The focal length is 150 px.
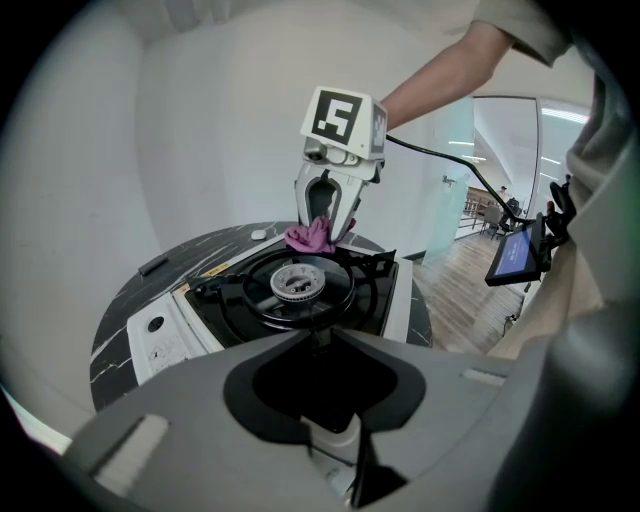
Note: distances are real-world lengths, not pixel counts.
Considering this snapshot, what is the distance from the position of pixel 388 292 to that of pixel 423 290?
5.073 feet

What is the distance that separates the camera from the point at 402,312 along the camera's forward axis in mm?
136

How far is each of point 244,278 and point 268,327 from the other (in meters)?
0.076

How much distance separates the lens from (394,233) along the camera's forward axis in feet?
4.650

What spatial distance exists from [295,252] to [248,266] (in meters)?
0.074

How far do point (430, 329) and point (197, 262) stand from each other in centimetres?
57.1

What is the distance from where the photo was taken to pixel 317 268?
20.4 cm

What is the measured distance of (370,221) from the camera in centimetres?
125.6

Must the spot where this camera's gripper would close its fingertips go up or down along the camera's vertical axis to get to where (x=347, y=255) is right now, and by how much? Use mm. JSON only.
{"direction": "up", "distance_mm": 54}

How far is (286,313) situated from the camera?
15.3 cm

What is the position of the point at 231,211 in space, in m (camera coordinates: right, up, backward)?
(-0.532, 0.266, -0.810)

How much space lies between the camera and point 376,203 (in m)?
1.194

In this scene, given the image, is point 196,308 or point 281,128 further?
point 281,128

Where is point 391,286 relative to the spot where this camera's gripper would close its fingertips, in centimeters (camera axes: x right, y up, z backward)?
(7.7, 1.6, -6.0)

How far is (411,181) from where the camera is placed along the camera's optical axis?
1.211 metres

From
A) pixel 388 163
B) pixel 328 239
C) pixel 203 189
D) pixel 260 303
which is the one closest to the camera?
pixel 260 303

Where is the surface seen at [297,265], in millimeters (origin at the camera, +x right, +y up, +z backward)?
(-33, -14, -212)

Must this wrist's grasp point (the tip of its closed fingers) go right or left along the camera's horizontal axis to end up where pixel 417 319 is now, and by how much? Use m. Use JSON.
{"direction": "right", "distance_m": 0.155}

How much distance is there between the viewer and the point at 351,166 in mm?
171

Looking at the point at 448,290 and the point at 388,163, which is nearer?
the point at 388,163

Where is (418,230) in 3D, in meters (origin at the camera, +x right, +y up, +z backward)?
(1.112, 0.287, -1.528)

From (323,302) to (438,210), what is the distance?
6.659 feet

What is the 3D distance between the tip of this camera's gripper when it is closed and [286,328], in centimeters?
4.0

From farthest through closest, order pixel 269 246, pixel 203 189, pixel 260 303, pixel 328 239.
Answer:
pixel 203 189 > pixel 269 246 > pixel 328 239 > pixel 260 303

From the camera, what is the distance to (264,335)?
4.84 inches

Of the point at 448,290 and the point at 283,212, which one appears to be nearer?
the point at 283,212

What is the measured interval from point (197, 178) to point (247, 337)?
0.966 meters
